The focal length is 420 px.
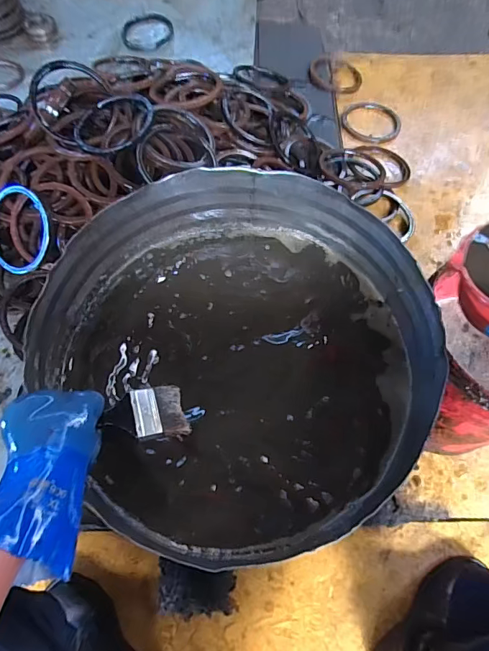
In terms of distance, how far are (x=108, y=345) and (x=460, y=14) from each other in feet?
6.835

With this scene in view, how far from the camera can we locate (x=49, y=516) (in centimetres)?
39.2

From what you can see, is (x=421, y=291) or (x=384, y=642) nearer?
(x=421, y=291)

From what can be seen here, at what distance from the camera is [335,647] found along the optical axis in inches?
28.89

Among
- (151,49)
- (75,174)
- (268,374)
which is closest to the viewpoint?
(268,374)

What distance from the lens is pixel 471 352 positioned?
2.575 ft

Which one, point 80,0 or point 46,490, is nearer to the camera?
point 46,490

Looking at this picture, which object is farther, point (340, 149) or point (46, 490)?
point (340, 149)

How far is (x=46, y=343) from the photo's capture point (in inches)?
24.72

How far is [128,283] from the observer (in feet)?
2.448

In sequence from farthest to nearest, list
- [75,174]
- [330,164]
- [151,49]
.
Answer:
[151,49] → [330,164] → [75,174]

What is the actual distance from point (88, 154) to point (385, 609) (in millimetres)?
1166

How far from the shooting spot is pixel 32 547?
370mm

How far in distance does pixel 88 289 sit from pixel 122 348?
0.116m

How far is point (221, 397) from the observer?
65.8 centimetres

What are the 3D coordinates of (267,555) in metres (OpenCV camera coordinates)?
(0.031, 0.307, 0.560)

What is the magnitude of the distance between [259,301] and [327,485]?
0.318 m

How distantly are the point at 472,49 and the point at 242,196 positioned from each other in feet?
4.893

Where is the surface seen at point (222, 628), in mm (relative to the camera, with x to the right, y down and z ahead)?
(-39, 535, 741)

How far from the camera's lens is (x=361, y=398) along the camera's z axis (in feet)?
2.138

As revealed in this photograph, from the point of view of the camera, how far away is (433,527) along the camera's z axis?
0.811 metres

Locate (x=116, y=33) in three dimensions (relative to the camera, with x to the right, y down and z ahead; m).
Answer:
(-0.513, -1.174, 1.687)

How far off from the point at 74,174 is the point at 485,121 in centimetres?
128.1
